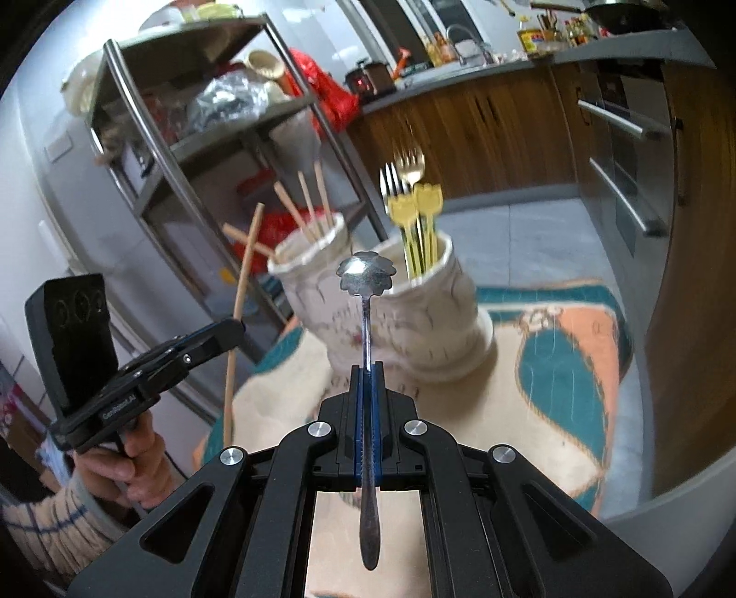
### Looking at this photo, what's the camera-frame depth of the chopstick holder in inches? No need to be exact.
~9 inches

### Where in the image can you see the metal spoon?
(367, 276)

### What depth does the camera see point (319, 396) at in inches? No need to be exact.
~12 inches

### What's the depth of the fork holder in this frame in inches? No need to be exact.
~8 inches

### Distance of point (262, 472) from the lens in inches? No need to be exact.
~3 inches

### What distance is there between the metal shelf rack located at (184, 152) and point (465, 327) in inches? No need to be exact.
~23 inches

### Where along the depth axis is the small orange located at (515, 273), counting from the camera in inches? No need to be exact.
not in frame

